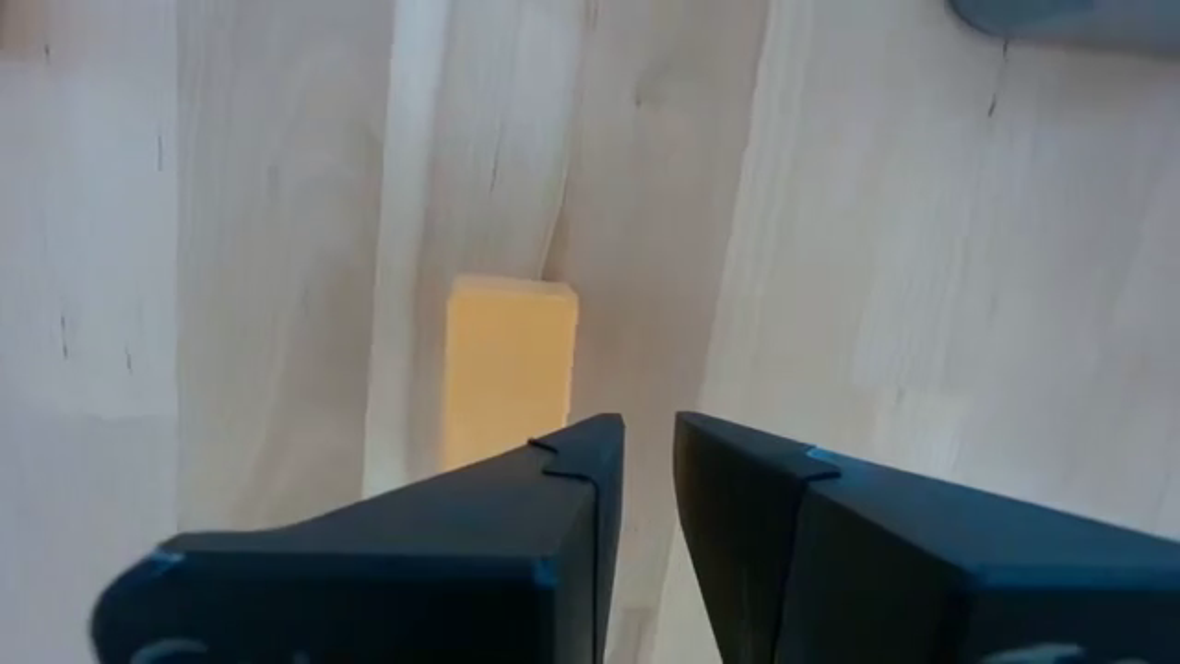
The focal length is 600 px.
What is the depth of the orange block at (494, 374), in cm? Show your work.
Physical size ≈ 3.2 cm
Edges: (445, 371), (570, 380)
Size in the image = √((570 − 445)² + (380 − 371)²) = 125 px
Depth = focal length × physical size ÷ size in the image = 600 × 3.2 ÷ 125 = 15.4 cm
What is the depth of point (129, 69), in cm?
14.4
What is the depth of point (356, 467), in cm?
17.1
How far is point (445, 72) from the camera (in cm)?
15.4
